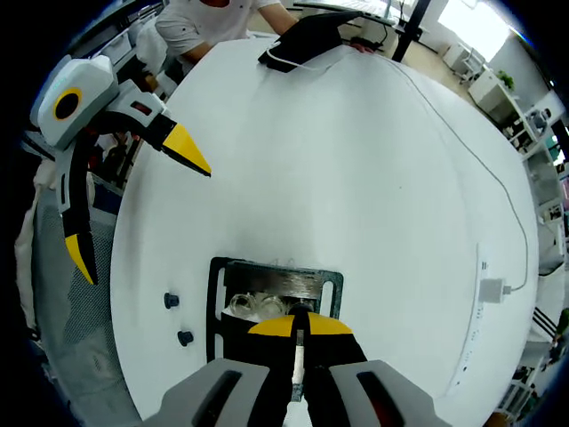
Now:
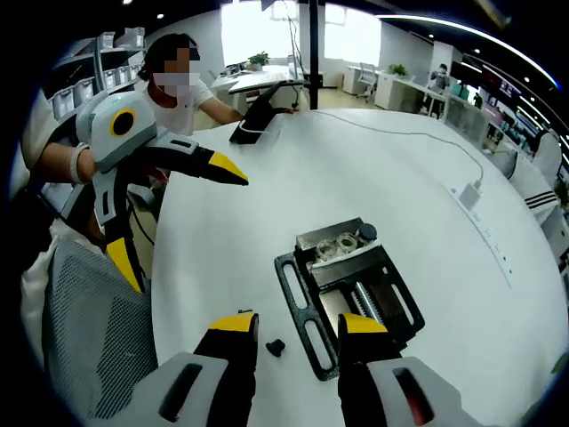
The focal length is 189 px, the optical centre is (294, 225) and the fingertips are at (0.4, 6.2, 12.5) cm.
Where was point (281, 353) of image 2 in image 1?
[188, 343]
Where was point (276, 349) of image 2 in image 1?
[185, 338]
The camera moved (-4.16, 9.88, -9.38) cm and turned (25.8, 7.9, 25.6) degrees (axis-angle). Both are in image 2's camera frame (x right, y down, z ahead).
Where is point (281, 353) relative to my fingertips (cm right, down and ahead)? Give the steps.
In image 1: (188, 343)
Lens distortion: too large to triangulate
Depth ≈ 16.0 cm
Right of the camera ≈ -1.3 cm
Down from the camera ≈ 13.0 cm
Offset = (right, down, depth) - fingertips = (-1.3, 13.0, 16.0) - (0.4, 6.2, 12.5) = (-1.7, 6.8, 3.5) cm
Would the fingertips close on that exact spot? no
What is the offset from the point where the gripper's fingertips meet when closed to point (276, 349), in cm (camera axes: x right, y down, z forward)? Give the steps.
In image 1: (185, 338)
Lens distortion: too large to triangulate
Depth ≈ 15.4 cm
Right of the camera ≈ -1.7 cm
Down from the camera ≈ 12.0 cm
Offset = (right, down, depth) - fingertips = (-1.7, 12.0, 15.4) - (0.4, 6.2, 12.5) = (-2.1, 5.8, 2.9) cm
Would the fingertips close on that exact spot? no
